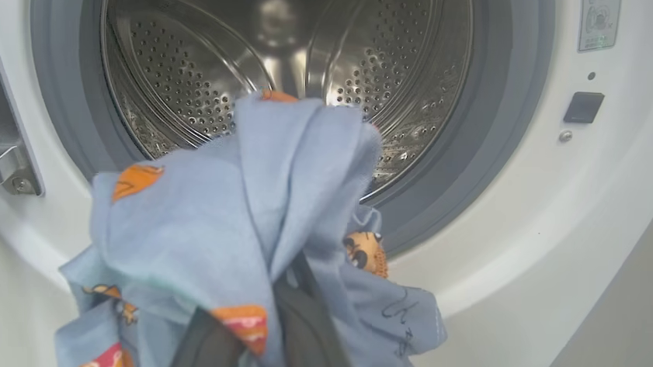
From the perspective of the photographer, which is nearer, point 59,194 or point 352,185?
point 352,185

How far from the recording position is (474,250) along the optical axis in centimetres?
35.3

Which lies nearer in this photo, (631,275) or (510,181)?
(510,181)

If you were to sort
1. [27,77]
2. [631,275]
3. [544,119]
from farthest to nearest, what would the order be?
1. [631,275]
2. [544,119]
3. [27,77]

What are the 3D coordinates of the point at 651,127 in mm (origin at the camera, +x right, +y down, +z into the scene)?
(222, -39, 284)

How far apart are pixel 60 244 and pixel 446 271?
331 millimetres

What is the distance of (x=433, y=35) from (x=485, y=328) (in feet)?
1.384

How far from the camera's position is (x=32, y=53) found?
20.2cm

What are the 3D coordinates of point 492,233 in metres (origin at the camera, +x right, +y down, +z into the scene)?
(0.139, 0.043, 0.345)

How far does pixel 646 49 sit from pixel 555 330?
27.0 cm

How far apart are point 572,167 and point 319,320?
312 millimetres

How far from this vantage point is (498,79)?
27.7 cm

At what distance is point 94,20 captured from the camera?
0.215 metres

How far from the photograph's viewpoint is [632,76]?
27.6 centimetres

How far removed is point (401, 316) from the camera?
0.141 metres

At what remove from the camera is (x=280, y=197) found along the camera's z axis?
0.251 ft

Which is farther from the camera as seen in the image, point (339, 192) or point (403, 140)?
point (403, 140)

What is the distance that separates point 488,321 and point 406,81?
39.2cm

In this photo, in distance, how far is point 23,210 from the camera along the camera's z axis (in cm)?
25.9

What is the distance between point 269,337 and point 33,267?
29.9 centimetres

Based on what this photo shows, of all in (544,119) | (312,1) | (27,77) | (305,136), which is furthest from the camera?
(312,1)

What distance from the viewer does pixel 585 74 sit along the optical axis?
0.276 metres

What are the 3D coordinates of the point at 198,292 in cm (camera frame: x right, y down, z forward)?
(-2.2, 1.9, 6.4)
